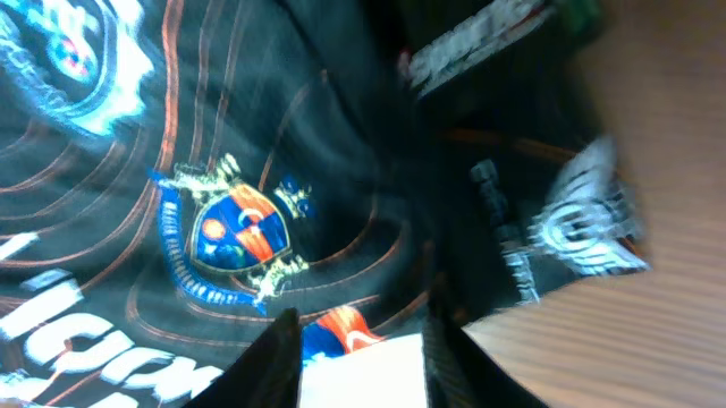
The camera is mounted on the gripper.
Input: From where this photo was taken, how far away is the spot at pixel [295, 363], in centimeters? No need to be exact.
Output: 9 cm
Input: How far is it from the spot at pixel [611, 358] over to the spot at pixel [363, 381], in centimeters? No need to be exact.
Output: 10 cm
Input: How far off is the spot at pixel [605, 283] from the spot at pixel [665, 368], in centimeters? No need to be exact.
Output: 4 cm
